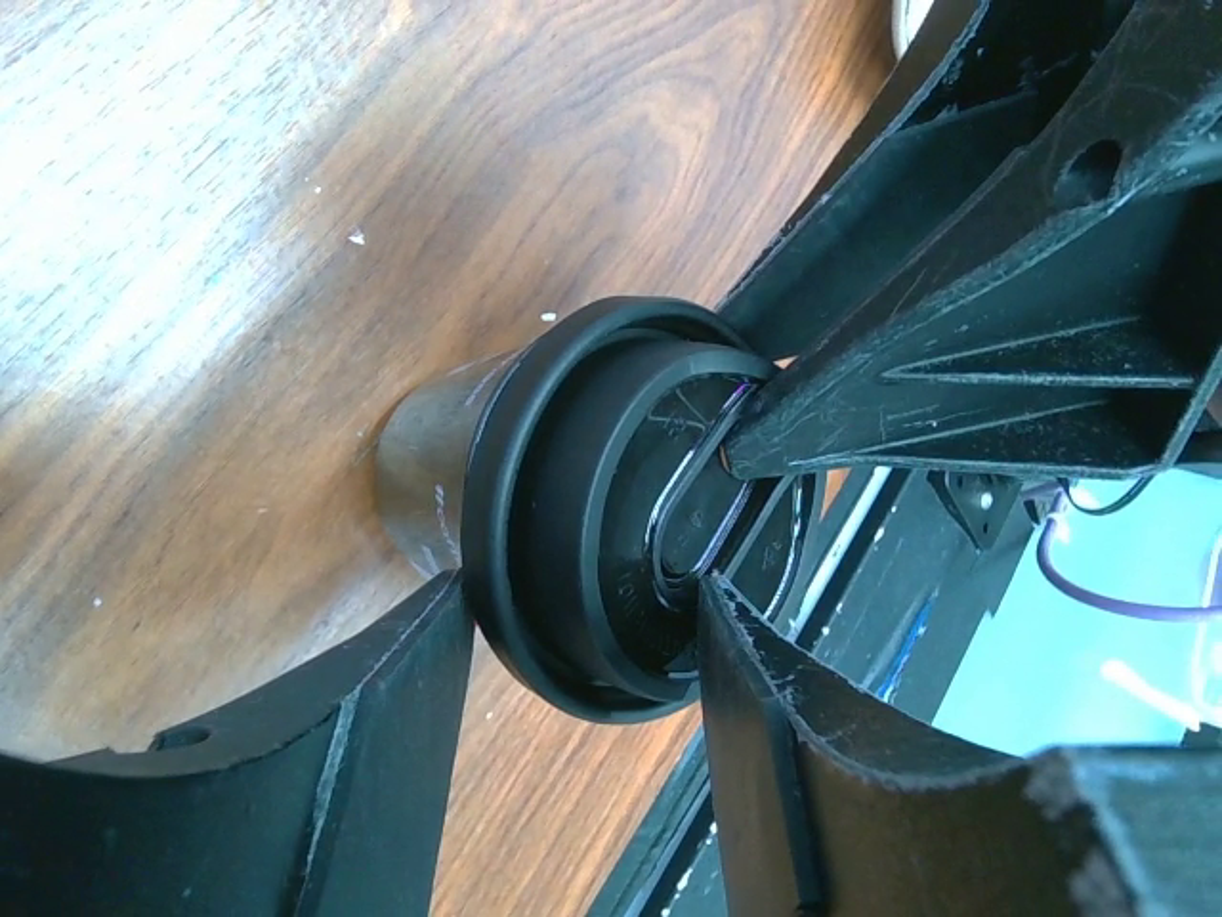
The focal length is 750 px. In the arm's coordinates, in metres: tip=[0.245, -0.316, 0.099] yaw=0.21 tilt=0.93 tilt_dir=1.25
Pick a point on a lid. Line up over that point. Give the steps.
Lid: pixel (575, 516)
Where the gripper would land: (581, 587)
Error right in the image ≈ -0.014 m
Error up in the image ≈ 0.017 m
Image right, in the arm's axes = (cos(yaw), sin(yaw)) = (cos(0.21), sin(0.21)) = (0.978, 0.208)
Image up, in the arm's axes = (-sin(yaw), cos(yaw)) = (-0.208, 0.978)
Move = error right · image right + error up · image up = -0.014 · (0.978, 0.208) + 0.017 · (-0.208, 0.978) = (-0.017, 0.014) m
New position = tip + move = (0.245, -0.316) + (-0.017, 0.014) = (0.228, -0.302) m
Distance to move = √((-0.017)² + 0.014²) = 0.022 m
Lined up already (within 0.02 m)? 0.022 ≥ 0.02, so no
